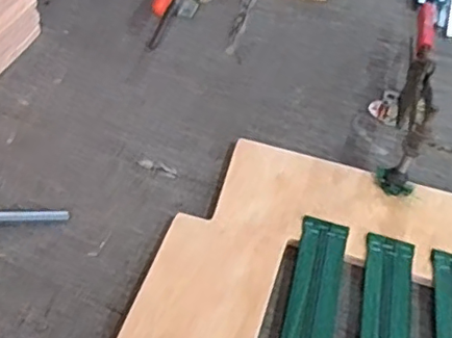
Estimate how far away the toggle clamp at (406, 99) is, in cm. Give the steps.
Edges: (434, 3), (387, 192)
Actual size: about 24.2 cm
Apparent size = sqrt((434 - 387)^2 + (192 - 3)^2) = 195 px
Focal length: about 580 px
Depth = focal length * actual size / apparent size = 580 * 24.2 / 195 = 72.0 cm
